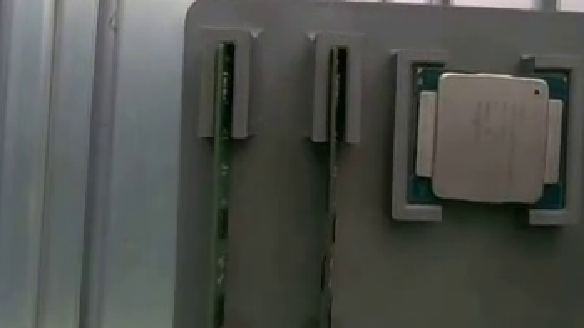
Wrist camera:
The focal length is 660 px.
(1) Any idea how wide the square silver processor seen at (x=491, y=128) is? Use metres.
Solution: About 0.038 metres.
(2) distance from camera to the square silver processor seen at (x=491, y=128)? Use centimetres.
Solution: It's about 22.0 centimetres away.
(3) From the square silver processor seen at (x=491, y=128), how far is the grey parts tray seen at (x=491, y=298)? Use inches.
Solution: Straight line: 2.5 inches.
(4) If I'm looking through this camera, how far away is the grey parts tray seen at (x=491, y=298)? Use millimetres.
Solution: Roughly 234 millimetres.
